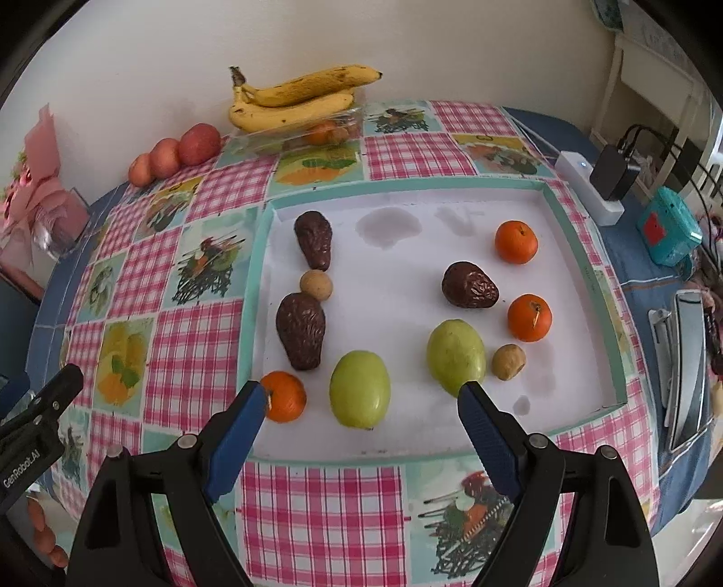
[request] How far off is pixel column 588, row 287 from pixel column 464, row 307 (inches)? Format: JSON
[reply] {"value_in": 5.1}
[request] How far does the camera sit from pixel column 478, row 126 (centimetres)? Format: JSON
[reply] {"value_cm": 33.6}
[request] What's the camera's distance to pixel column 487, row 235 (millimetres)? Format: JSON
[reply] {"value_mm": 237}
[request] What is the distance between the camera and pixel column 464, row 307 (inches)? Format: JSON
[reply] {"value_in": 7.9}
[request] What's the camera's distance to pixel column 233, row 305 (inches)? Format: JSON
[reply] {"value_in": 9.6}
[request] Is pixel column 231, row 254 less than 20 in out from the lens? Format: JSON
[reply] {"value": true}
